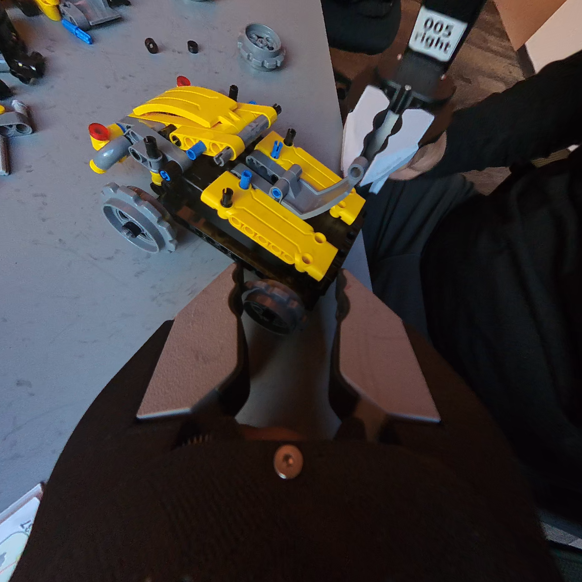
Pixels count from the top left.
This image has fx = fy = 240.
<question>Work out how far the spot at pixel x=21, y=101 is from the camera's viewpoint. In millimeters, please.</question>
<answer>143 millimeters</answer>
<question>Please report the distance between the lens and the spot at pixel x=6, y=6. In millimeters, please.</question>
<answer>155 millimeters</answer>
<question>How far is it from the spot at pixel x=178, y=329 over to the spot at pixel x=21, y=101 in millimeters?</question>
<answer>180 millimeters</answer>
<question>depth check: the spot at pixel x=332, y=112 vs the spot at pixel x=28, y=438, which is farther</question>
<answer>the spot at pixel x=332, y=112</answer>
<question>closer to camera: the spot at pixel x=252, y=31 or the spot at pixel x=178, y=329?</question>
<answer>the spot at pixel x=178, y=329</answer>
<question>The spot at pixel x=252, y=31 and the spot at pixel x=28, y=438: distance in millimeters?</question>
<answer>303 millimeters</answer>
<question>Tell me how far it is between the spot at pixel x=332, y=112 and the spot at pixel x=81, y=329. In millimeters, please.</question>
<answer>246 millimeters</answer>
